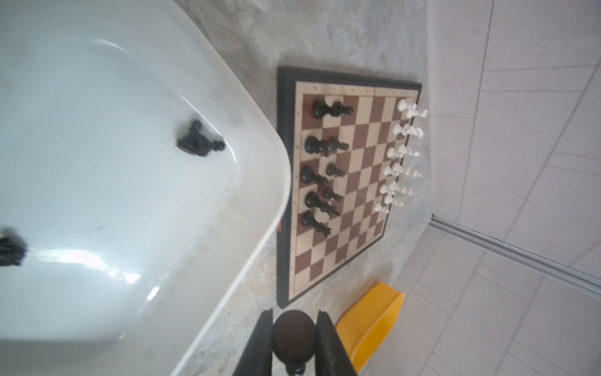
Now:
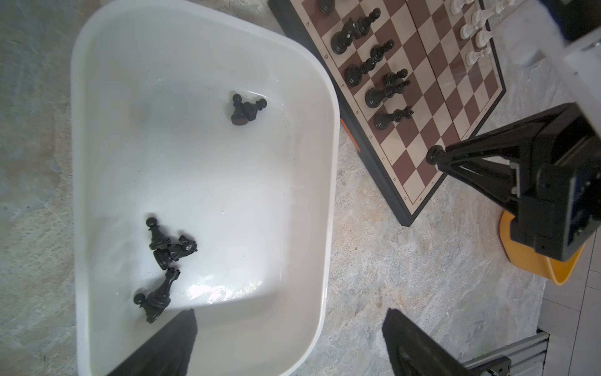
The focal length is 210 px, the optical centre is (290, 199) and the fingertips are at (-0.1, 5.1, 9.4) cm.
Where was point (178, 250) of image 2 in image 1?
out of view
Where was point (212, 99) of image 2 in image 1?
[166, 106]
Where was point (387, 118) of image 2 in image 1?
[312, 222]
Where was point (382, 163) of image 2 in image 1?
[290, 251]
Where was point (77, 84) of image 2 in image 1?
out of view
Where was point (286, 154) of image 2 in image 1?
[215, 204]
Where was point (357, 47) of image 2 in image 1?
[321, 156]
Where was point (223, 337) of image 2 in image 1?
out of view
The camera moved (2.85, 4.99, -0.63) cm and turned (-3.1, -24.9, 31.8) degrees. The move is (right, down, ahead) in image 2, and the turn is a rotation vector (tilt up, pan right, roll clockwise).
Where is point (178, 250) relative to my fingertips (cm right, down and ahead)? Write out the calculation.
Same point in image 1: out of view, so can't triangulate
Depth ≈ 18.0 cm
Right of the camera ≈ -9.5 cm
Down from the camera ≈ 4.0 cm
From the fingertips = (right, down, depth) - fingertips = (-9.5, 4.0, 18.0) - (-0.1, 5.1, 9.4) = (-9.4, -1.1, 8.6) cm
Would the fingertips close on that exact spot? no
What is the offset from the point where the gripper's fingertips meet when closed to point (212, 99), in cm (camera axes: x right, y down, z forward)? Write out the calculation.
Same point in image 1: (166, 106)
Lens distortion: small
With the camera's turn undone = (166, 106) rotated by (3.1, 24.9, -31.8) degrees = (237, 155)
Disparity in y = 155 - 99 = 56 px
Pixels from centre = 155 - 199 = -44 px
Depth = (focal length · move down - pixels from centre · move ahead) / disparity = (210 · 4.99 - (-44) · (-0.63)) / 56 = (1047.9 - 27.72) / 56 = 1020.18 / 56 = 18.2 cm
Right of the camera ≈ -6.7 cm
Down from the camera ≈ -8.2 cm
From the fingertips = (right, down, depth) - fingertips = (-6.7, -8.2, 18.2) - (-0.1, 5.1, 9.4) = (-6.6, -13.3, 8.8) cm
Would the fingertips close on that exact spot? no
